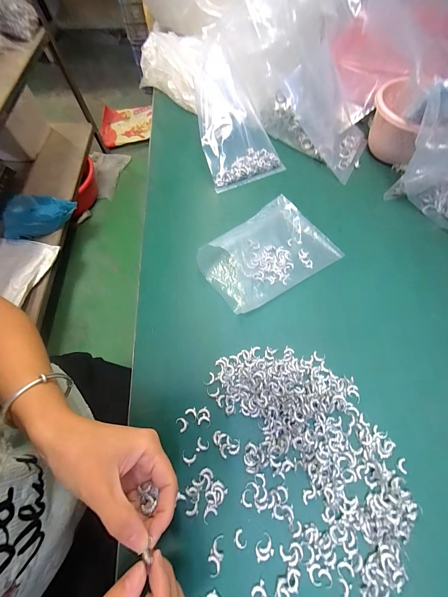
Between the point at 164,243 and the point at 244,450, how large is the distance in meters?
0.321

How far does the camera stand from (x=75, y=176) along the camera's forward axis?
1.225 metres

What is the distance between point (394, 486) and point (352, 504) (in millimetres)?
49

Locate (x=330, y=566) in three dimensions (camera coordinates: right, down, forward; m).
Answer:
(0.100, 0.253, 0.230)

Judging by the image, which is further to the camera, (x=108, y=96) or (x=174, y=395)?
(x=108, y=96)

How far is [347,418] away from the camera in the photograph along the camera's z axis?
284 millimetres

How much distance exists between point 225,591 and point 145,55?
0.854m

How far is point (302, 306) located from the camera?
370mm

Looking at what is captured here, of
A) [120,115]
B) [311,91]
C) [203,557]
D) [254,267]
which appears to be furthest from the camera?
[120,115]

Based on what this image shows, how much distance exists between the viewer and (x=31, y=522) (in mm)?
205

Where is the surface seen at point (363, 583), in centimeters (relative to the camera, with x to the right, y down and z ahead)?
(12.8, 26.3, 22.5)

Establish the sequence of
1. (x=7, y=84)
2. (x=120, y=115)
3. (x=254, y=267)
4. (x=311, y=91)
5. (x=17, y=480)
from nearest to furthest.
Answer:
1. (x=17, y=480)
2. (x=254, y=267)
3. (x=311, y=91)
4. (x=7, y=84)
5. (x=120, y=115)

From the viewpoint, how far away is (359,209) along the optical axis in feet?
1.420

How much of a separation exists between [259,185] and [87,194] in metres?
1.201

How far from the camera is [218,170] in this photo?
1.437ft

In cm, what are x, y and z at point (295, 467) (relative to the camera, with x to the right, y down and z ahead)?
(7.7, 18.2, 26.1)

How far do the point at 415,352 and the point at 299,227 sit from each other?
25.3cm

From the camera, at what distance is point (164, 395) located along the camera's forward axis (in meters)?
0.292

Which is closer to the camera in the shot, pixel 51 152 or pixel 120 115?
pixel 51 152

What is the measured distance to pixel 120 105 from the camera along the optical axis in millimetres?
1838

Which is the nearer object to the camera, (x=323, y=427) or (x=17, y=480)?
(x=17, y=480)

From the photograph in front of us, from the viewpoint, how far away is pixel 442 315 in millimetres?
355

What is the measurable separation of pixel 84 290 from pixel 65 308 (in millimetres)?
113
